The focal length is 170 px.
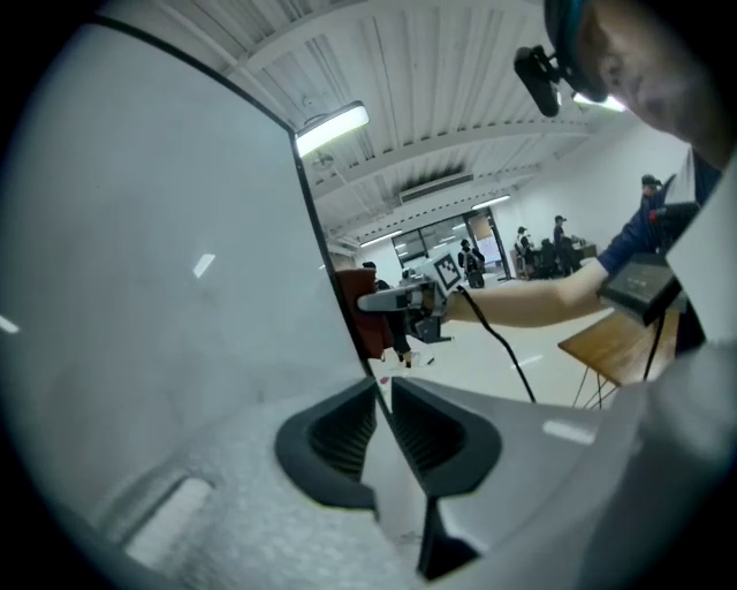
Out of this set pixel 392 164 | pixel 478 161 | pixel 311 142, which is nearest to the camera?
pixel 311 142

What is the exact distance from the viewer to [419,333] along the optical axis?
0.928ft

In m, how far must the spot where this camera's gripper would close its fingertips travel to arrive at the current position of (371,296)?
0.149

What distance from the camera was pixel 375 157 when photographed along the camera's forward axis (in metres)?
1.732

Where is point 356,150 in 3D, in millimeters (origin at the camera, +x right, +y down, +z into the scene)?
(-231, -1550, 1541)

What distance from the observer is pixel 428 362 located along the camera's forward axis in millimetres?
2066

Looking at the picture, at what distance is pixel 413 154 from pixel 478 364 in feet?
8.038

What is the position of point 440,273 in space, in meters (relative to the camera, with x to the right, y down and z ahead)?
(0.101, -0.035, 0.271)

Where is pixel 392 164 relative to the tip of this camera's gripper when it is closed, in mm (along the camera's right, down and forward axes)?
(154, -1571, 1626)

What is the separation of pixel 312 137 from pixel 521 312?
1.442 m

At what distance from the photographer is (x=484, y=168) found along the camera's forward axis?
8.482ft

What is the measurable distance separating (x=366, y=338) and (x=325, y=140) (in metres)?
1.374

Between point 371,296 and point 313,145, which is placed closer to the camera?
point 371,296

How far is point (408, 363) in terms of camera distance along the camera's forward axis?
7.056 ft

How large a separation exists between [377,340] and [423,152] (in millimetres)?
2275

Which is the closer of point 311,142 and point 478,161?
point 311,142

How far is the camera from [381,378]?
6.827 ft

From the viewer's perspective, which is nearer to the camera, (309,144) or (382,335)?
(382,335)

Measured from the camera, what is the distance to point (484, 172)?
2725mm

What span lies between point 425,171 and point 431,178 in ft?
1.097

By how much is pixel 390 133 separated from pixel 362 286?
202.4 centimetres

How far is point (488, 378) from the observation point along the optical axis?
140.1 centimetres

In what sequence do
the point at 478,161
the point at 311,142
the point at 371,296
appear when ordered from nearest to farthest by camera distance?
1. the point at 371,296
2. the point at 311,142
3. the point at 478,161

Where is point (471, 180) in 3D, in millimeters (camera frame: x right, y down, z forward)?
(1538, -1896, 2366)

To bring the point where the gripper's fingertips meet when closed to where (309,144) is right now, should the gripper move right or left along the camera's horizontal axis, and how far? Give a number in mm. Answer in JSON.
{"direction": "left", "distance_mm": 488}

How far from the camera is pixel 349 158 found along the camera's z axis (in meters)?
1.642
